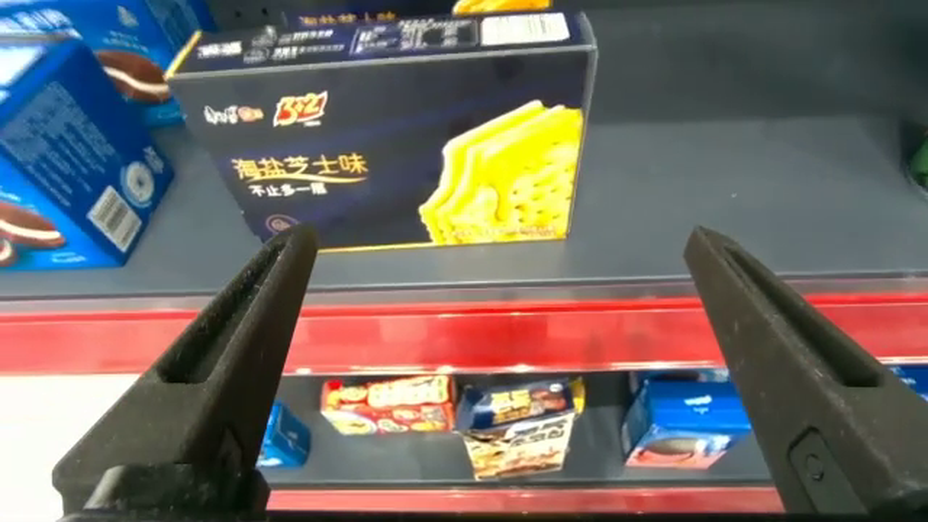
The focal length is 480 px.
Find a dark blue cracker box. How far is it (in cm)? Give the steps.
Position in the image: (84, 168)
Endpoints: (86, 266), (87, 48)
Size in the image = √((87 - 86)² + (266 - 48)²) = 218 px
Real size ≈ 10.8 cm
Distance = focal length × real size / size in the image = 480 × 10.8 / 218 = 23.8 cm
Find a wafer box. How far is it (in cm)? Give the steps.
Position in the image: (387, 131)
Endpoints: (202, 143), (583, 123)
Size in the image = √((583 - 202)² + (143 - 123)²) = 382 px
Real size ≈ 15.5 cm
Distance = focal length × real size / size in the image = 480 × 15.5 / 382 = 19.5 cm
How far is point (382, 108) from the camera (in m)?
0.183
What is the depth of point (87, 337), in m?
0.242
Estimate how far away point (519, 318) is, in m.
0.229
